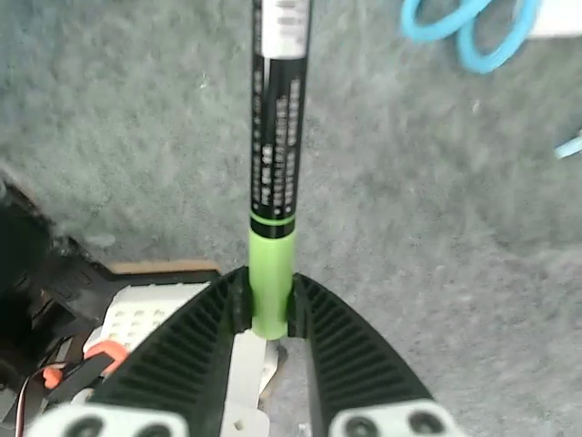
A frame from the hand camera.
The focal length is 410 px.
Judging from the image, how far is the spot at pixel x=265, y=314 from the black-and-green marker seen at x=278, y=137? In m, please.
0.058 m.
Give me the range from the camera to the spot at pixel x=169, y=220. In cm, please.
20.9 cm.
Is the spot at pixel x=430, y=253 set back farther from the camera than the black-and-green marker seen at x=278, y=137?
Yes.
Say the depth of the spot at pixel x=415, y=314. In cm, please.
23.1 cm.
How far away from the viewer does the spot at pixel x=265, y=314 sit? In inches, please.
5.0 in.
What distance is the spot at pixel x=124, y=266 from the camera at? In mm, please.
226 mm.
